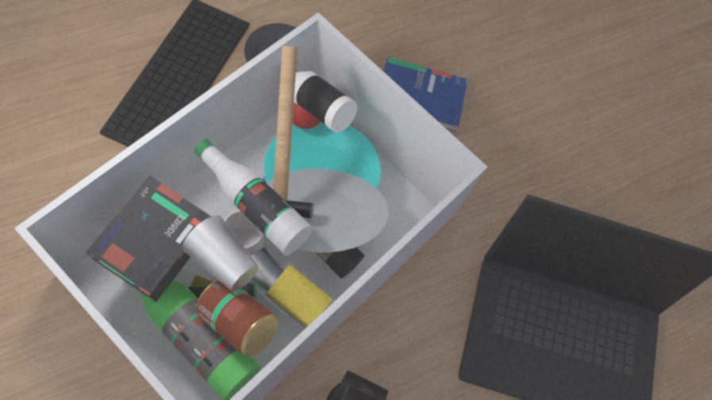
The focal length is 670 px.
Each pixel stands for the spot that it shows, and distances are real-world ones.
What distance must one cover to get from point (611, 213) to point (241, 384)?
795 mm

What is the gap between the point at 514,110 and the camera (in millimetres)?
1416

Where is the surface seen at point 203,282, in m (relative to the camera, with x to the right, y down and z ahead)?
(-0.261, 0.140, 1.149)

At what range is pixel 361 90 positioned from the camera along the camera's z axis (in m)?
1.218

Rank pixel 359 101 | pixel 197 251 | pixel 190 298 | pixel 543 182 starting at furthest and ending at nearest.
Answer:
1. pixel 543 182
2. pixel 359 101
3. pixel 190 298
4. pixel 197 251

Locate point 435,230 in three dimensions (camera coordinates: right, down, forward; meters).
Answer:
(0.145, 0.056, 1.236)

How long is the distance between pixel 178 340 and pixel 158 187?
0.789 ft

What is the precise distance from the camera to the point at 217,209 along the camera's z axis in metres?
1.240

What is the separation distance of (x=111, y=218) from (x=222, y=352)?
12.22 inches

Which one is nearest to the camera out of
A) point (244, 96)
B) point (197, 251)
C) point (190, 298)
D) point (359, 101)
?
point (197, 251)

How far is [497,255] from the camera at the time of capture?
1241 millimetres

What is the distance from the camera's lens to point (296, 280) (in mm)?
1111

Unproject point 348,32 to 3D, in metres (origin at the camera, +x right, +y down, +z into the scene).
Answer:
(-0.016, -0.359, 1.440)

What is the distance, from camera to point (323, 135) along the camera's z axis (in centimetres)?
127.9

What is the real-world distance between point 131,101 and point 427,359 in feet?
2.411

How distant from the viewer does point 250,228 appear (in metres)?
1.230

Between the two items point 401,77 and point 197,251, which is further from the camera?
point 401,77

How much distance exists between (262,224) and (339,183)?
0.762 ft

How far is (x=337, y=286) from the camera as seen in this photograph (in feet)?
3.977

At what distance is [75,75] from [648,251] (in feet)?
3.615

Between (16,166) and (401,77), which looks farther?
(401,77)

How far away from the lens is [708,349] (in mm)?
1261
